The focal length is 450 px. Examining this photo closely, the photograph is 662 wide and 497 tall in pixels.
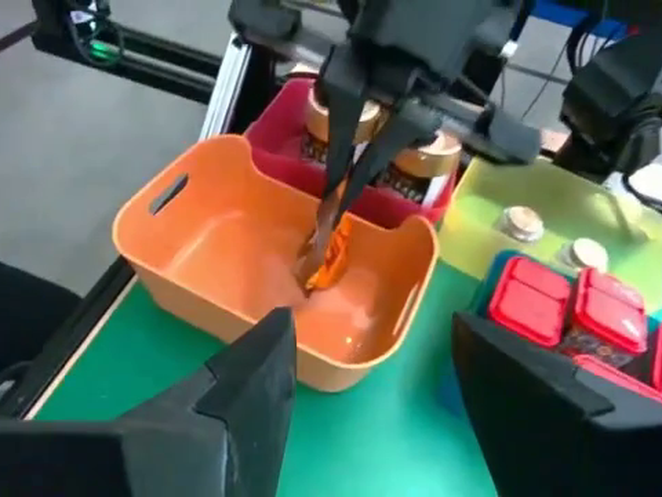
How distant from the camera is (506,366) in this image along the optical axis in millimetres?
78

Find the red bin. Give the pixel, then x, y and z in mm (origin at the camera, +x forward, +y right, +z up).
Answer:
(290, 113), at (427, -39, 129)

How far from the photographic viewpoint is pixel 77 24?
0.498 metres

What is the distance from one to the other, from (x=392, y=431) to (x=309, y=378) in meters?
0.074

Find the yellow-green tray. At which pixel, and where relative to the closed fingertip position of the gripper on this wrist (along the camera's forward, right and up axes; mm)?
(606, 213), offset (323, 259, 54)

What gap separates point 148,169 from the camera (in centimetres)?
151.1

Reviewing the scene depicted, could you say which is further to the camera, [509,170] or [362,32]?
[509,170]

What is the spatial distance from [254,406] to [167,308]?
0.949 ft

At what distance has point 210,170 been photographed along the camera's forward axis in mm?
372

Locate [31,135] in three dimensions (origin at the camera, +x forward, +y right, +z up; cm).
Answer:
(152.8, -103.2, 38.7)

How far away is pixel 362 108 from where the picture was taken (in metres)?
0.240

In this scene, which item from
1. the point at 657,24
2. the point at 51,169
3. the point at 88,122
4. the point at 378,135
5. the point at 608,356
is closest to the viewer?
the point at 378,135

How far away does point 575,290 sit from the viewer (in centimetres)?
31.1

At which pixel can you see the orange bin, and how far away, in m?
[199,262], 0.372 m

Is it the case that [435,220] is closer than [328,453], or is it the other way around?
[328,453]

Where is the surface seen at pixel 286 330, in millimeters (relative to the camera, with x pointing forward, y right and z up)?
(90, -9, -17)

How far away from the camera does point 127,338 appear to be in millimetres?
326

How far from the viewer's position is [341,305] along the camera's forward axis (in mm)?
364

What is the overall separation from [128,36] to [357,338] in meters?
0.459

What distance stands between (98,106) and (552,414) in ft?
6.327
